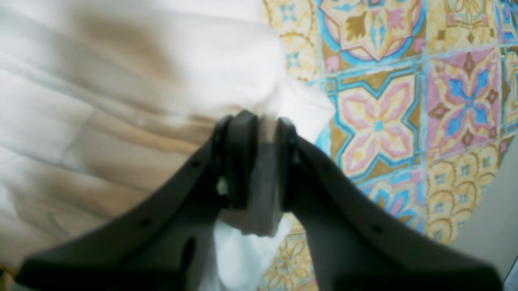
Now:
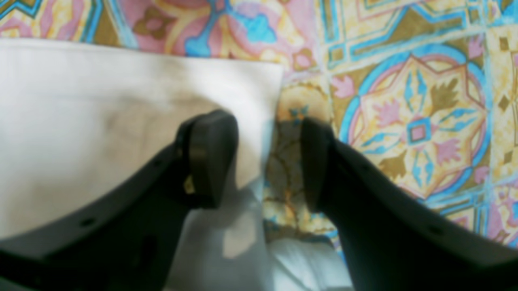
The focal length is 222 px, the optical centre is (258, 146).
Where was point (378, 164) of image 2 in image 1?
[339, 21]
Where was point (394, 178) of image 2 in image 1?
[351, 37]
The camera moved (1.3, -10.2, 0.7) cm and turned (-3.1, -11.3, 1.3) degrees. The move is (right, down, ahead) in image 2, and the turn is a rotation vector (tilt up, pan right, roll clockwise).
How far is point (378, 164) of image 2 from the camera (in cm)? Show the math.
In image 1: (339, 21)
Lens distortion: small
Corrected for the turn = (339, 21) rotated by (3.1, 11.3, -1.3) degrees = (394, -12)
Disparity in y = -12 - 164 = -176 px
Pixels from centre = -12 - 146 = -158 px
Depth = (focal length · move down - pixels from centre · move ahead) / disparity = (222 · (-10.2) - (-158) · 0.7) / (-176) = (-2264.4 - (-110.6)) / (-176) = -2153.8 / (-176) = 12.2 cm
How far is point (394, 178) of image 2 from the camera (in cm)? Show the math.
In image 1: (351, 37)
Lens distortion: small
Corrected for the turn = (351, 37) rotated by (3.1, 11.3, -1.3) degrees = (409, 5)
Disparity in y = 5 - 178 = -173 px
Pixels from centre = 5 - 146 = -141 px
Depth = (focal length · move down - pixels from centre · move ahead) / disparity = (222 · (-10.2) - (-141) · 0.7) / (-173) = (-2264.4 - (-98.7)) / (-173) = -2165.7 / (-173) = 12.5 cm
